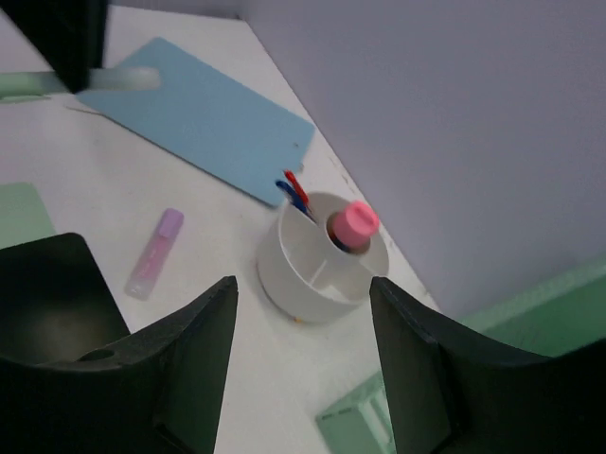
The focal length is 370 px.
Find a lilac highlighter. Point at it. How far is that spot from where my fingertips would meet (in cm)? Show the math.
Where the fingertips would meet: pixel (302, 288), depth ~ 14.9 cm
Lilac highlighter: pixel (144, 276), depth ~ 40.6 cm
Forward = object depth - fingertip depth = 40.6 - 14.9 = 25.7 cm
Right of the fingertips ~ -17.7 cm
Down from the fingertips ~ 2.8 cm
Straight-line distance = sqrt(forward**2 + right**2 + down**2) = sqrt(25.7**2 + (-17.7)**2 + 2.8**2) = 31.3 cm
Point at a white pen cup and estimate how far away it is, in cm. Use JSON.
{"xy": [291, 279], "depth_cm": 39.5}
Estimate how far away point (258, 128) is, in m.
0.611
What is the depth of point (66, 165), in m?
0.432
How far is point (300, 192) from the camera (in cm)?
42.3
